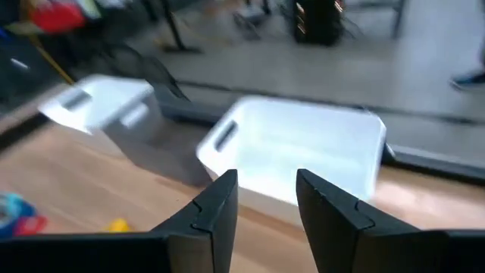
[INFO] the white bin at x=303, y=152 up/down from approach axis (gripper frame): Down 9.7 cm
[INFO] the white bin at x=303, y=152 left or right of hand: Right
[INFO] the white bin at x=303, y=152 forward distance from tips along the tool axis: 24.5 cm
